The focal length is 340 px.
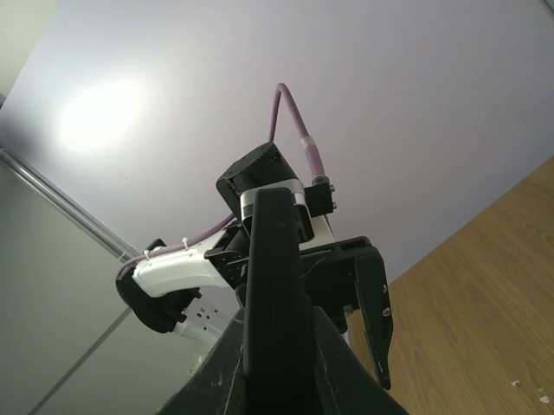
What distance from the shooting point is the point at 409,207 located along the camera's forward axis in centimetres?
77.2

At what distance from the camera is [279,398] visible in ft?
0.199

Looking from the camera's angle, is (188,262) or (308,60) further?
(308,60)

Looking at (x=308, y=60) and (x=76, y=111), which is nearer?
(x=308, y=60)

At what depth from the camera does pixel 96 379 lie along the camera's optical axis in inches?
42.14

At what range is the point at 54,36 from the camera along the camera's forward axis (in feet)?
2.348

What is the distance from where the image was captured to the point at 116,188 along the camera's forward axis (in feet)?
2.700

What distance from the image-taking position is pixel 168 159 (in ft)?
2.580

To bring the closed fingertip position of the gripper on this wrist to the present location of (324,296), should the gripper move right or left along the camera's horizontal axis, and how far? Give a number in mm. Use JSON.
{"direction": "right", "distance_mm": 34}

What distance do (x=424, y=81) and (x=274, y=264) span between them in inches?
28.45

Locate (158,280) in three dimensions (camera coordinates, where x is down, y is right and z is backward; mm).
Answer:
(100, -167, -472)

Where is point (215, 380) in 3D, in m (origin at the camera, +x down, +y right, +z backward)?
(0.031, -0.011, -0.062)

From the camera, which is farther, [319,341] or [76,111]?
[76,111]

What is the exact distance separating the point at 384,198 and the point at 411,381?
0.382m

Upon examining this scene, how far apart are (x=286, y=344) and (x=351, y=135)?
0.710 meters

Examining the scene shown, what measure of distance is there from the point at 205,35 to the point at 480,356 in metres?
0.748

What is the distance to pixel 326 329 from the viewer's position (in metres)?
0.080

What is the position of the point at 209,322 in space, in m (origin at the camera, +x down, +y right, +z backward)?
(0.182, -0.110, -0.542)

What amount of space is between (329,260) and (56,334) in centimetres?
109.7

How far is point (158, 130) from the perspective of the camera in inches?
30.11

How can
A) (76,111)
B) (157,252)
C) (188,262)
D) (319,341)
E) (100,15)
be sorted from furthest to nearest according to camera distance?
(76,111) → (100,15) → (157,252) → (188,262) → (319,341)

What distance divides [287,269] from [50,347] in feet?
4.093

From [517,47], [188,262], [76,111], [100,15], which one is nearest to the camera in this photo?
[188,262]

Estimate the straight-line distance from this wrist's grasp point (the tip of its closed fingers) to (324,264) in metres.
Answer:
0.146

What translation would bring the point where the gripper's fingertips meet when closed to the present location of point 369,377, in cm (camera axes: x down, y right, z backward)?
(-0.3, 1.6, 3.6)

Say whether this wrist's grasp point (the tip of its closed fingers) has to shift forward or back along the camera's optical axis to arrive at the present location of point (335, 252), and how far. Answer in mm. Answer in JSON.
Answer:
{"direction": "forward", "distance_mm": 155}

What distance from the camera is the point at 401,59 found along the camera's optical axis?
0.674m
